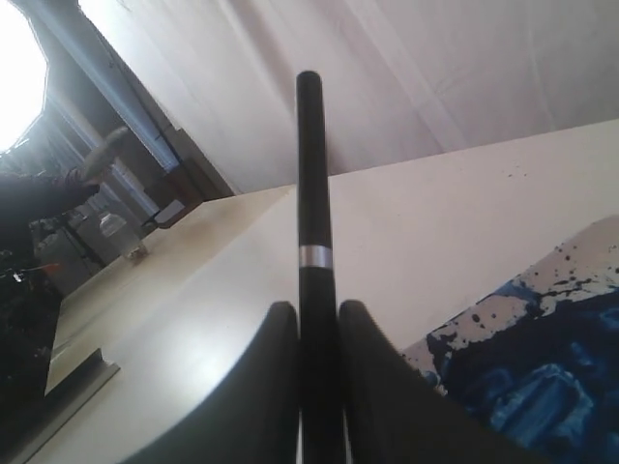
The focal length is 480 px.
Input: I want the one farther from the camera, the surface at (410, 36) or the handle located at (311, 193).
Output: the surface at (410, 36)
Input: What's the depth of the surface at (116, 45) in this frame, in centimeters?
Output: roughly 202.5 centimeters
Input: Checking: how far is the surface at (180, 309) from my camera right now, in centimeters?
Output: roughly 86.8 centimeters
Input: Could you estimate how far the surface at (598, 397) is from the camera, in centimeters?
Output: roughly 23.4 centimeters
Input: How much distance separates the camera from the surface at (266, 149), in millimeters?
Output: roughly 1517 millimeters
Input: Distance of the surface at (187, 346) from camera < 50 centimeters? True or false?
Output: false
